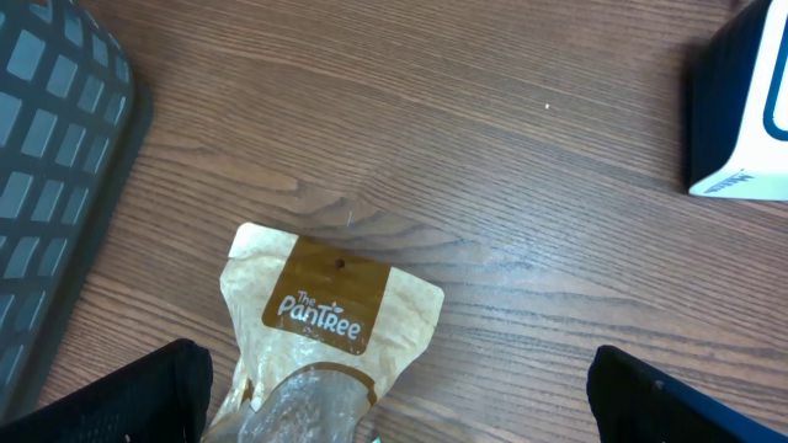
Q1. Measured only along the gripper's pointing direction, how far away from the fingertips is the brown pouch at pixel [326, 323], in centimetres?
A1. 12.6 centimetres.

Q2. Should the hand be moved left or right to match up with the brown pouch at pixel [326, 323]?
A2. Left.

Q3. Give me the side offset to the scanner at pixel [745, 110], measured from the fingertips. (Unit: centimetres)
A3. Right 20.8 centimetres.

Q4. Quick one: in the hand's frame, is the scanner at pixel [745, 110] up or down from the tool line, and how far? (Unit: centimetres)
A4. Up 2.9 centimetres.

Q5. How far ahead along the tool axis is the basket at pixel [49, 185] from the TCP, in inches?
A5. 5.9 inches.

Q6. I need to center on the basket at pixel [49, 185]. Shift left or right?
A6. Left.

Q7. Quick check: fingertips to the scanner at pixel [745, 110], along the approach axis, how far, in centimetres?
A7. 17.0 centimetres.

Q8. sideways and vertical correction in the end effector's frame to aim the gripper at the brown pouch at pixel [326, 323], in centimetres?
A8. Left 4.2 centimetres, down 9.4 centimetres.

